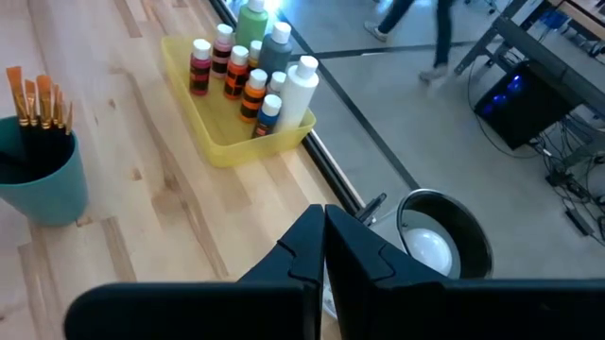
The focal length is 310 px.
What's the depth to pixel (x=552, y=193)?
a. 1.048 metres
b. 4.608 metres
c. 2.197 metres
c
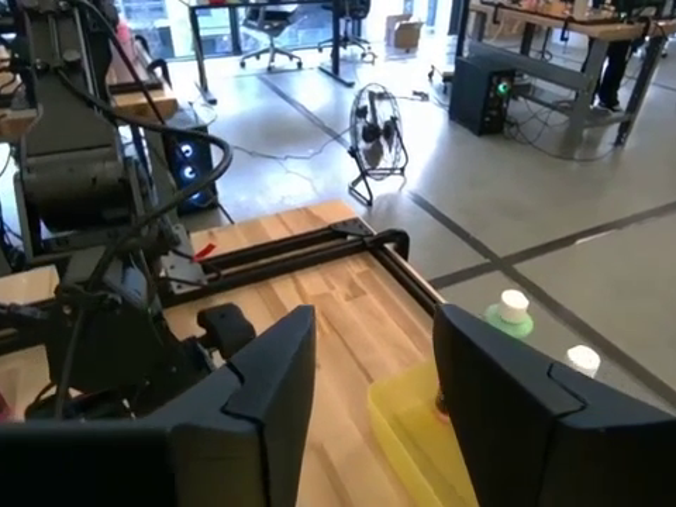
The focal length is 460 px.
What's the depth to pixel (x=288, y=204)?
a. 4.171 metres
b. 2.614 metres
b
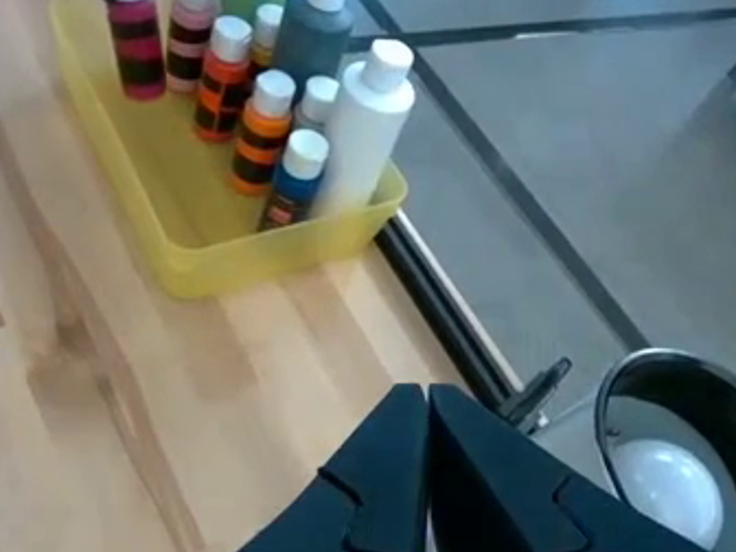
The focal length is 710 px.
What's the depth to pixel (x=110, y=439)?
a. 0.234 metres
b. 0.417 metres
b
